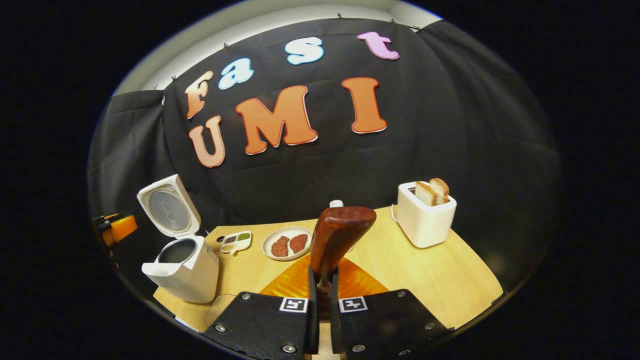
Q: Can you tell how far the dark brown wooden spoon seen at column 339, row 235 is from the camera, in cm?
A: 7.6 cm
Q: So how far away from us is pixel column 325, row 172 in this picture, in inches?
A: 28.1 in
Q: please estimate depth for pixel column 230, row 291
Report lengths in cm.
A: 32.0 cm
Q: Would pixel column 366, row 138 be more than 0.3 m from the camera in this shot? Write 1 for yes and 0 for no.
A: 1
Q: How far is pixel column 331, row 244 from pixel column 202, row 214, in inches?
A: 43.5 in
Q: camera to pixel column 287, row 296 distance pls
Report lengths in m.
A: 0.071 m
